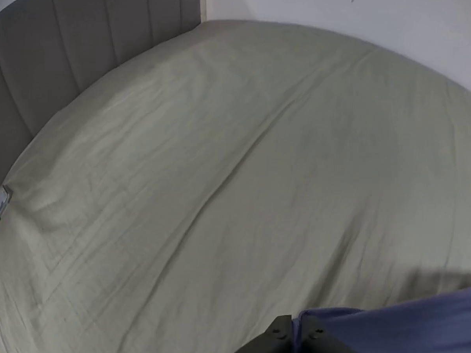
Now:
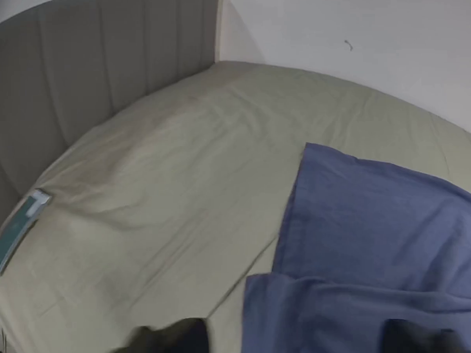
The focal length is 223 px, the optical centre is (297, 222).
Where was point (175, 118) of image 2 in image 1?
[123, 92]
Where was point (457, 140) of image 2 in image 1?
out of view
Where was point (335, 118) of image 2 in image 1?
[307, 76]
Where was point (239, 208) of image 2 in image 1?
[135, 204]
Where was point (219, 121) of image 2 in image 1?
[162, 91]
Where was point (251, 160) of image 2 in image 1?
[171, 138]
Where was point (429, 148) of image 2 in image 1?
[433, 117]
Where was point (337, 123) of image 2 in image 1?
[307, 81]
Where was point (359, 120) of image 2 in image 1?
[342, 77]
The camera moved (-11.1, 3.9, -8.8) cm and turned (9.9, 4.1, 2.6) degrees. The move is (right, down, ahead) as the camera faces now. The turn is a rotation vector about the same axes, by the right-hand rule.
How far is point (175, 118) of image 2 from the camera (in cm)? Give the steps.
Match in image 1: (123, 92)
Lens distortion: too large to triangulate
Depth by eye ≈ 40.0 cm
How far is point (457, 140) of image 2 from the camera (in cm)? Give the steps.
Match in image 1: out of view, so can't triangulate
Depth by eye ≈ 67.0 cm
